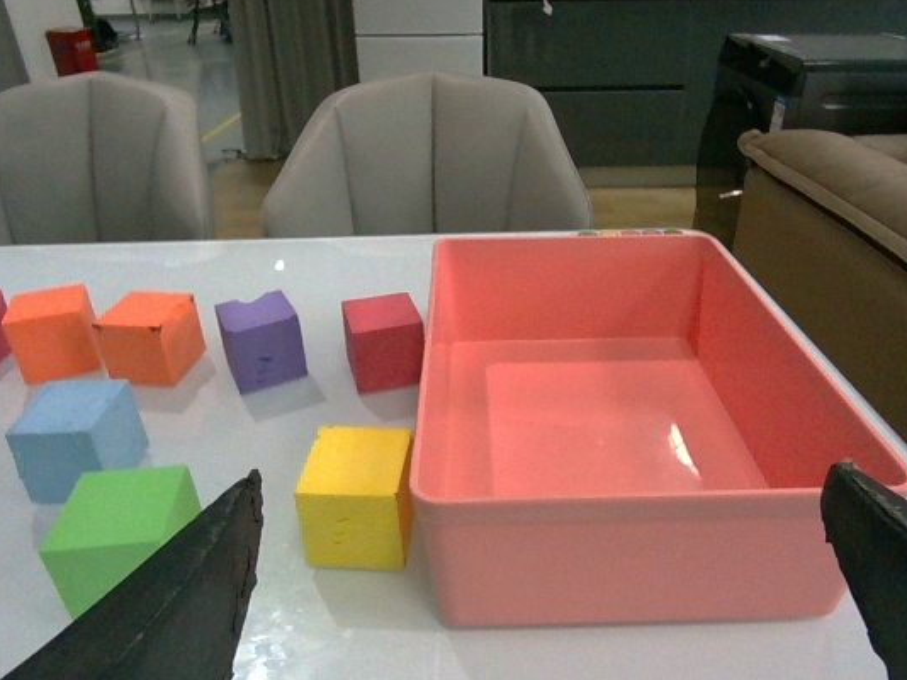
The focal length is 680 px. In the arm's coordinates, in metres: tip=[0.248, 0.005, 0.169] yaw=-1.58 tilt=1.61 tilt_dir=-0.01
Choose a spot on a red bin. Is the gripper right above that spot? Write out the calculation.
Red bin: pixel (629, 563)
Where the gripper would land: below the picture
Gap right in the picture: about 0.071 m
Gap up in the picture: about 0.173 m
Picture right, in the arm's axes = (cos(yaw), sin(yaw)) = (cos(-1.58), sin(-1.58)) = (-0.009, -1.000)
Picture up, in the arm's axes = (-sin(yaw), cos(yaw)) = (1.000, -0.009)
Move = gap right * picture right + gap up * picture up = 0.071 * (-0.009, -1.000) + 0.173 * (1.000, -0.009) = (0.172, -0.073) m
Target = tip + move = (0.248, 0.005) + (0.172, -0.073) = (0.420, -0.068) m
Length of the move = sqrt(0.172^2 + (-0.073)^2) = 0.187 m
Lined up (within 0.02 m)? 0.187 >= 0.02, so no
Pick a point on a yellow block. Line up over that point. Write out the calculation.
Yellow block: pixel (357, 495)
Where the gripper would land: below the picture
Gap right in the picture: about -0.072 m
Gap up in the picture: about 0.216 m
Picture right, in the arm's axes = (cos(yaw), sin(yaw)) = (cos(-1.58), sin(-1.58)) = (-0.009, -1.000)
Picture up, in the arm's axes = (-sin(yaw), cos(yaw)) = (1.000, -0.009)
Move = gap right * picture right + gap up * picture up = -0.072 * (-0.009, -1.000) + 0.216 * (1.000, -0.009) = (0.217, 0.070) m
Target = tip + move = (0.248, 0.005) + (0.217, 0.070) = (0.465, 0.075) m
Length of the move = sqrt(0.217^2 + 0.070^2) = 0.228 m
Already lined up (within 0.02 m)? 0.228 >= 0.02, so no
